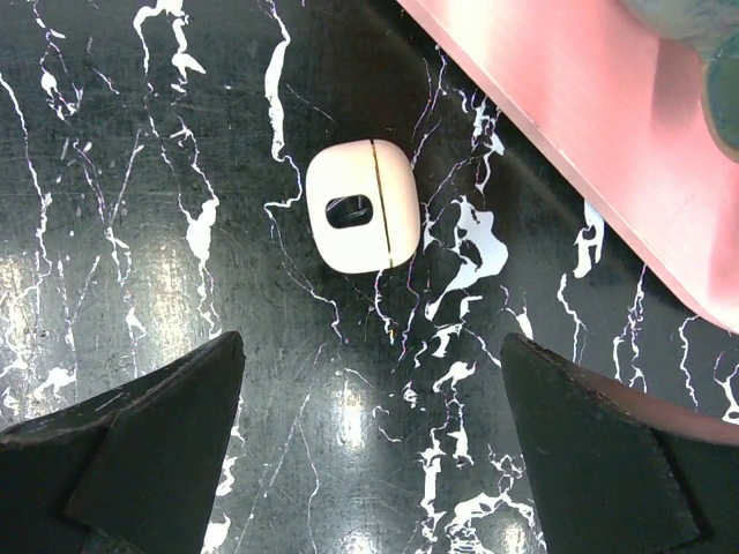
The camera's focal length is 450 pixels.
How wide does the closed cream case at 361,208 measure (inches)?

1.7in.

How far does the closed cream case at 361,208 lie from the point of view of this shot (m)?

0.179m.

